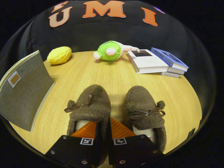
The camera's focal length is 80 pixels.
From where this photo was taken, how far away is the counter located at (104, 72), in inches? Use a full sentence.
Looking through the camera, the counter located at (104, 72) is about 12.9 in away.
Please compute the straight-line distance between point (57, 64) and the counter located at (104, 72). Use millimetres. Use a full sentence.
distance from point (57, 64) to the counter located at (104, 72) is roughly 353 mm
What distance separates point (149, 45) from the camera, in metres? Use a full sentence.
Point (149, 45) has a depth from the camera of 0.561 m.
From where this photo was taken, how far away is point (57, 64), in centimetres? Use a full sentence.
The estimated depth of point (57, 64) from the camera is 40.2 cm.
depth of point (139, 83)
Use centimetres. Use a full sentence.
Point (139, 83) lies at roughly 27.8 cm from the camera.
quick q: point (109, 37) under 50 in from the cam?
Yes
